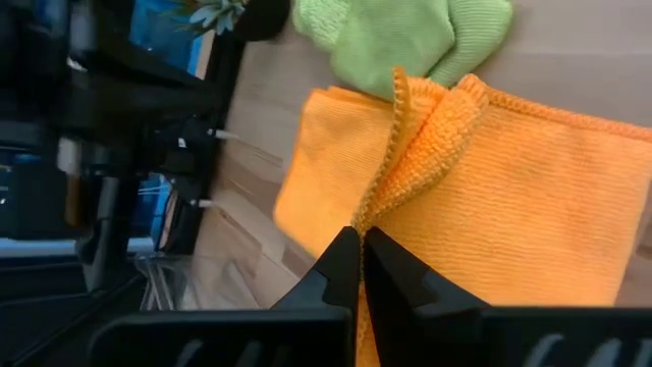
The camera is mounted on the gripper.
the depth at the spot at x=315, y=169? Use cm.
roughly 31.1 cm
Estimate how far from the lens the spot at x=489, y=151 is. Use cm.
roughly 15.3 cm
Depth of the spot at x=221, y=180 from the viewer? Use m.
roughly 0.485 m
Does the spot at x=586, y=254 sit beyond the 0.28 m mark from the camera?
no
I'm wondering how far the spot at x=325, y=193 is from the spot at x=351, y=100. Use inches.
roughly 3.4 in
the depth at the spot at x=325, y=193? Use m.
roughly 0.298 m
